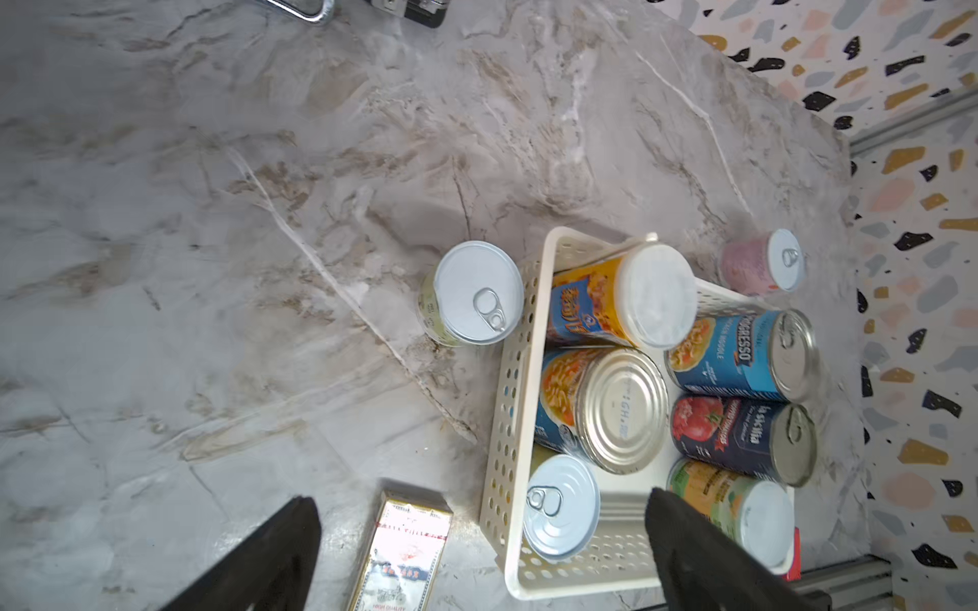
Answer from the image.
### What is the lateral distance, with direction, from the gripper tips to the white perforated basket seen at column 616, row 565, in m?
My estimate is 0.11 metres right.

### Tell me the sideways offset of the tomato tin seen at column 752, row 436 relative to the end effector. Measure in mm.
Something like 258 millimetres right.

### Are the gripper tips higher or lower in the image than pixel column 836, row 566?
In the image, the gripper tips appear higher than pixel column 836, row 566.

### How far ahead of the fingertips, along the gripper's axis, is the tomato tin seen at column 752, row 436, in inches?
The tomato tin seen at column 752, row 436: 7 inches.

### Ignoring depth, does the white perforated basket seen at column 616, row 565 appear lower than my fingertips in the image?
Yes.

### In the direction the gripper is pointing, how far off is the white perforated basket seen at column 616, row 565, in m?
Still 0.11 metres.

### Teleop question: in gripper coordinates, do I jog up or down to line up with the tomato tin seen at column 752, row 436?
Shift down.

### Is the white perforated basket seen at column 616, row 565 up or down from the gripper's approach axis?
Go down.

